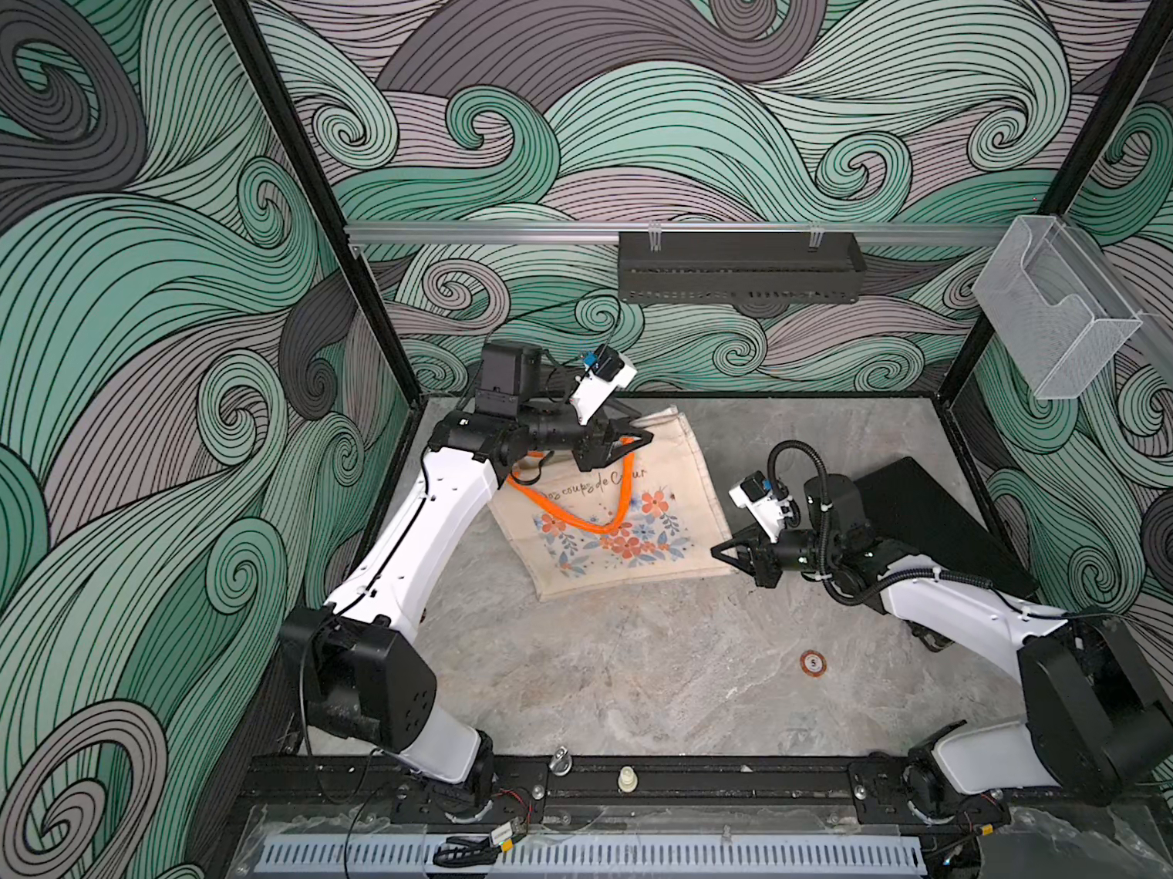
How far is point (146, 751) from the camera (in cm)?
62.2
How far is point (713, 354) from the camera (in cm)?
121.3
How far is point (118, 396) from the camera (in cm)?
58.9
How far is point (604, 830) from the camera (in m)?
0.723
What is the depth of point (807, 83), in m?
0.815
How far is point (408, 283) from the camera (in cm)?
106.9
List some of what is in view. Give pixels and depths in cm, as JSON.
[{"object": "clear round knob", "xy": [562, 764], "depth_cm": 75.1}, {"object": "cream round knob", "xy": [628, 781], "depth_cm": 72.6}, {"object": "white slotted cable duct", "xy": [500, 853], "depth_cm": 70.8}]
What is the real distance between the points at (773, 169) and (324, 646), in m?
0.885
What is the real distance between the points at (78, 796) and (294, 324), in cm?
62.4
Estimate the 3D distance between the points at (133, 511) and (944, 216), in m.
1.218
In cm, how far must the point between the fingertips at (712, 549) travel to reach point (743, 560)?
5.0
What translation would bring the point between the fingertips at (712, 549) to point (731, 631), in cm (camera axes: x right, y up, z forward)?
3.8, -14.6, 7.1
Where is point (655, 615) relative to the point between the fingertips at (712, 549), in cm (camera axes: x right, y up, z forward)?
-8.4, -12.7, 9.2
